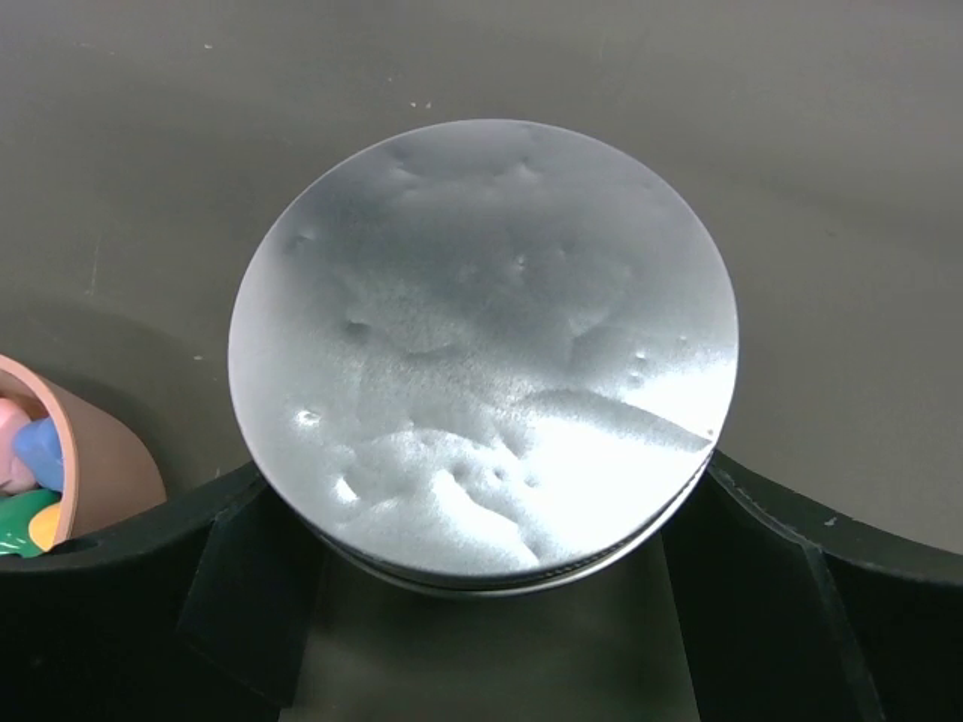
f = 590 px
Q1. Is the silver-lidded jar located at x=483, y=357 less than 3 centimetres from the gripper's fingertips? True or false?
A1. false

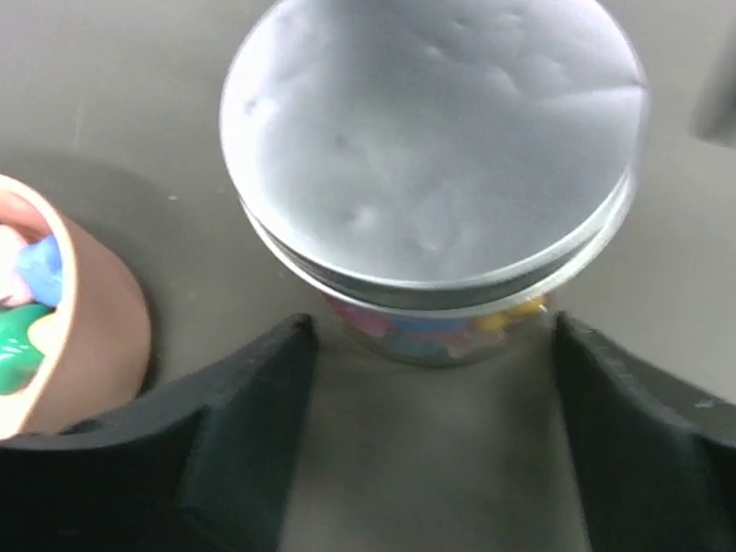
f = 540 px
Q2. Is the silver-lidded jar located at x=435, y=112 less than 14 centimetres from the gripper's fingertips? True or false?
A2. true

